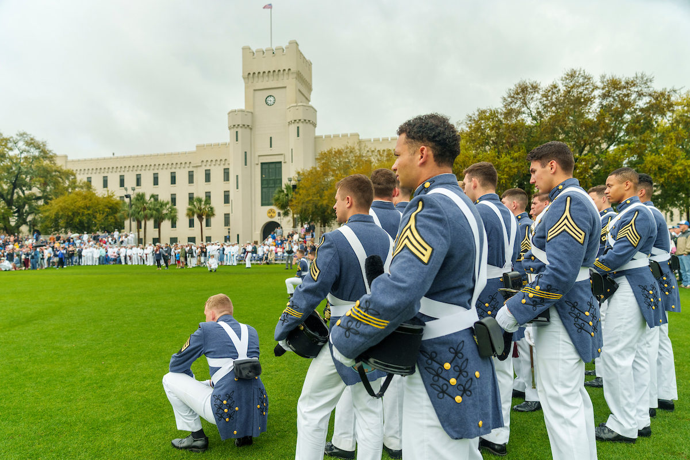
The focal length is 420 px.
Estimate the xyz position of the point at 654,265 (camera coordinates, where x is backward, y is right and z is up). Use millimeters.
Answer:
(-4441, 3297, -377)

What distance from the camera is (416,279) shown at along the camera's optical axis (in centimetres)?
172

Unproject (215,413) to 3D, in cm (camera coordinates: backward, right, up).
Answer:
(-369, -115, -163)

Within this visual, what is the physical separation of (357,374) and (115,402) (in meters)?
3.54

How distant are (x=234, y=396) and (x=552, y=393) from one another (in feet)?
8.55

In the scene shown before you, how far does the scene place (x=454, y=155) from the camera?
218 cm

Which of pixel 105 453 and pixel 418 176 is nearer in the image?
pixel 418 176

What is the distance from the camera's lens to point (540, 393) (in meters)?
3.02

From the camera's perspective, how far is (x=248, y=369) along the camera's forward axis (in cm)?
366

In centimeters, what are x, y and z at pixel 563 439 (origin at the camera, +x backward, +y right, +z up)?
(-282, 148, -142)

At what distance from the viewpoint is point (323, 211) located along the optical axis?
44.4 metres

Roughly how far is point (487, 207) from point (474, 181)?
0.49 m

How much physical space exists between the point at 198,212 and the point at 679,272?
55.7 meters

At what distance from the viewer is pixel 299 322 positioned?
288 centimetres

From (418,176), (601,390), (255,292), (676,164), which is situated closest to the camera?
(418,176)

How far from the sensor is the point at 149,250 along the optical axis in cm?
3653

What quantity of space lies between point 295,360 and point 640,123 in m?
27.6

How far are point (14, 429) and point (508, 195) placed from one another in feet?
20.4

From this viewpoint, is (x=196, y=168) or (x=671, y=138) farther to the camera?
(x=196, y=168)

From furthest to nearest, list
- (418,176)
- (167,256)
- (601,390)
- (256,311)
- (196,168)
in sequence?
(196,168) > (167,256) > (256,311) > (601,390) > (418,176)

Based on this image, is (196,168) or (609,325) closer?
(609,325)

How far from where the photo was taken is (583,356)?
291 centimetres

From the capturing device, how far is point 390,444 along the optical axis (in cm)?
388
